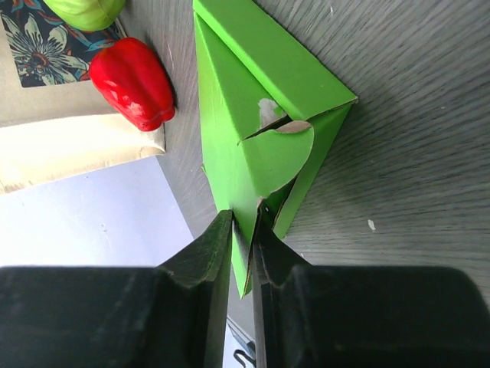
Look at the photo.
Question: To reach the paper box @ (x=264, y=86), does the pepper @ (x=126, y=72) need to go left or right, judging by the image?
Answer: right

Question: Compared with the pepper, is the paper box @ (x=264, y=86) closer to the camera or farther from it?
Answer: closer

